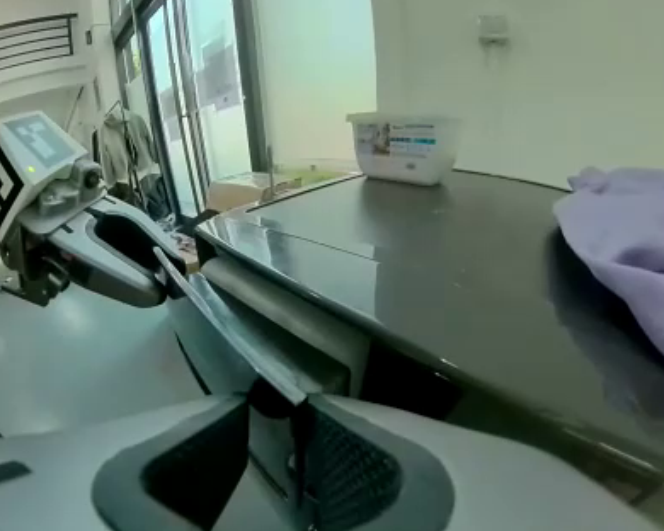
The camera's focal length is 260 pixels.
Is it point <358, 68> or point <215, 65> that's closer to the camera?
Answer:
point <358, 68>
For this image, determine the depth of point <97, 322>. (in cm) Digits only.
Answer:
117.4
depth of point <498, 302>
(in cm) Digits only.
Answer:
11.5
